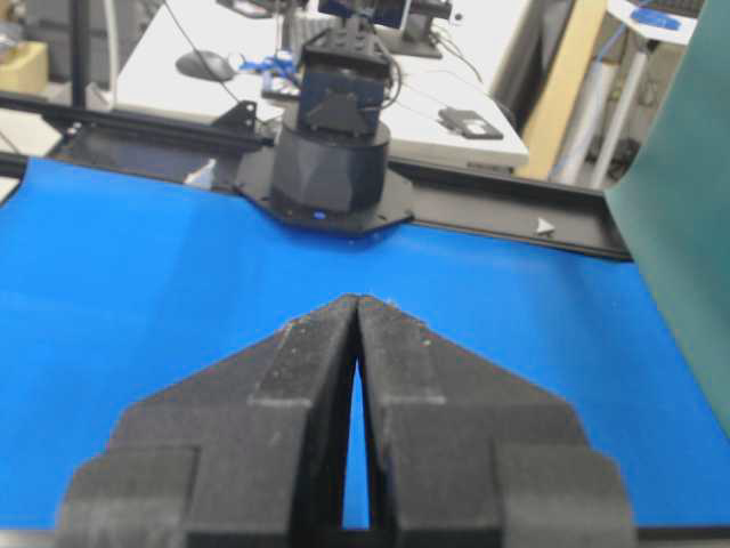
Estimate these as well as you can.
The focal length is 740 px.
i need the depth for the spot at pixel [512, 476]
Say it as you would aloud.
Seventy-eight millimetres.
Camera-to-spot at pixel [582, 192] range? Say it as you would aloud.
Nine hundred fifty-seven millimetres.
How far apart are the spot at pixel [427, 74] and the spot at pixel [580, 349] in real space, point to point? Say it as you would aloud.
Eight hundred ninety-nine millimetres.
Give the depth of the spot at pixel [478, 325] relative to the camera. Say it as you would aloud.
Six hundred eighty-eight millimetres.
